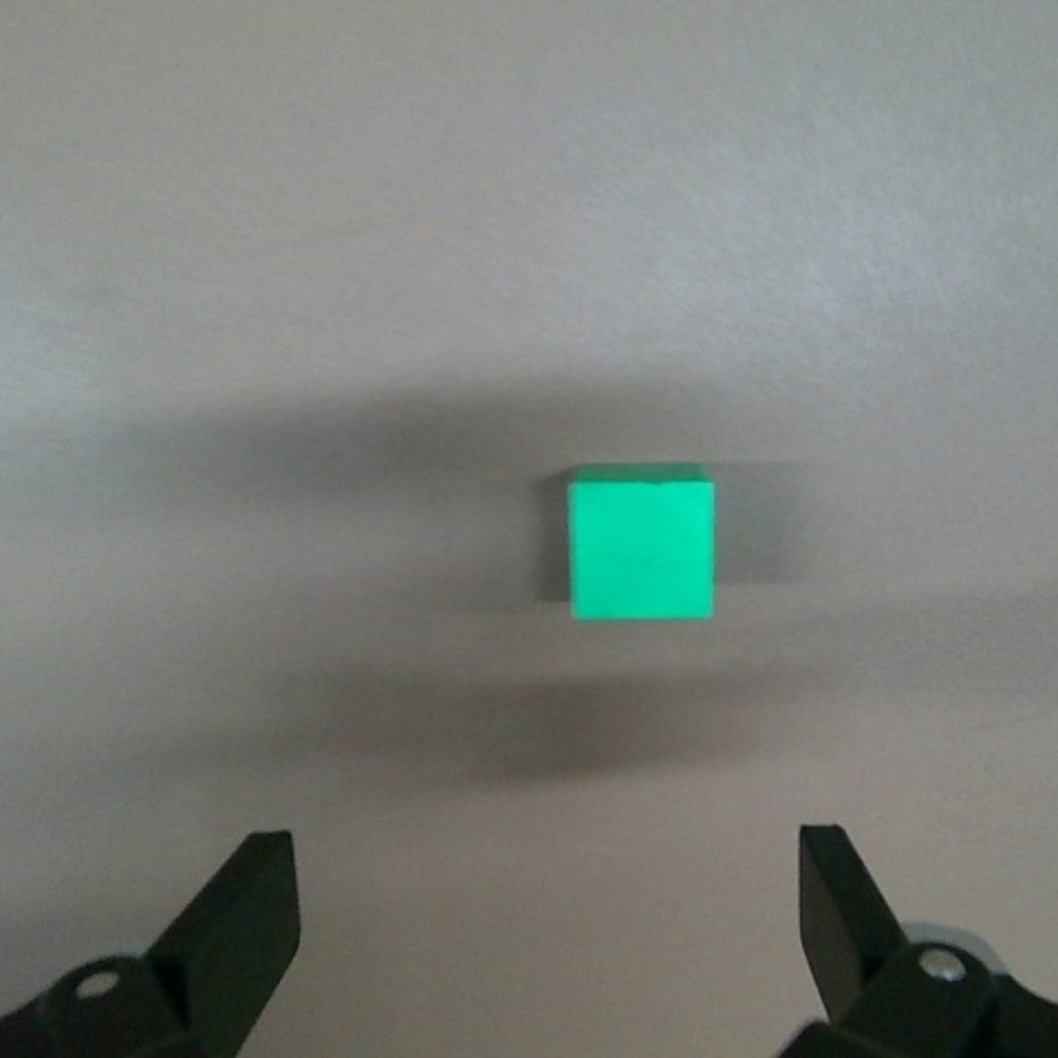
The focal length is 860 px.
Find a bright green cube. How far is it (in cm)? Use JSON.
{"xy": [640, 516], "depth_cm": 21.7}
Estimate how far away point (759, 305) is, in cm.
22.9
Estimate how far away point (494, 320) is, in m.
0.23
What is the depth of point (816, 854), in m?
0.14
